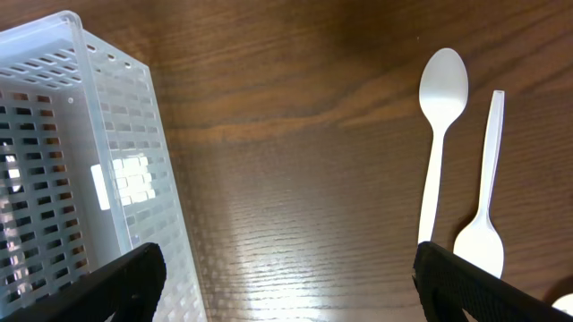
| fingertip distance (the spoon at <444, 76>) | 21.5 cm |
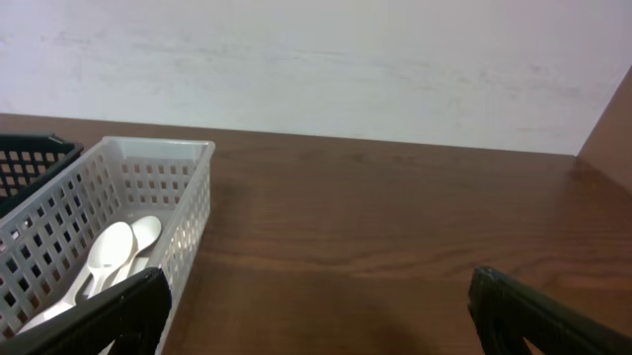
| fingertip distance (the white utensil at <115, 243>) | 29.1 cm |
